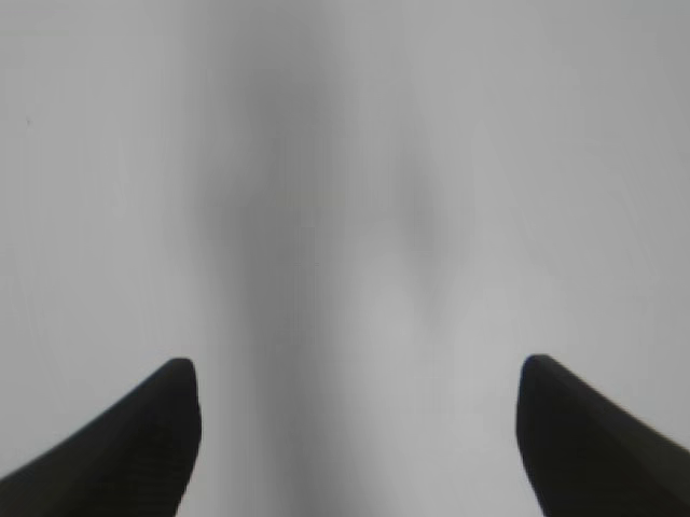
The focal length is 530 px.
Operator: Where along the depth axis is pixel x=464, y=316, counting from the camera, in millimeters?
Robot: Pixel x=464, y=316 sits about 285 millimeters away.
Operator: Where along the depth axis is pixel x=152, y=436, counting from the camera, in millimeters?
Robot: Pixel x=152, y=436 sits about 96 millimeters away.
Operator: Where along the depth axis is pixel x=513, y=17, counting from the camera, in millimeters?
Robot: Pixel x=513, y=17 sits about 276 millimeters away.
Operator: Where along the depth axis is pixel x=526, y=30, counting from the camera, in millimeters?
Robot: Pixel x=526, y=30 sits about 276 millimeters away.
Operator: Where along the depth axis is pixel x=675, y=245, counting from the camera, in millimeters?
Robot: Pixel x=675, y=245 sits about 266 millimeters away.
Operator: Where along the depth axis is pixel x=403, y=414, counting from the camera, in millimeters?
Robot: Pixel x=403, y=414 sits about 292 millimeters away.
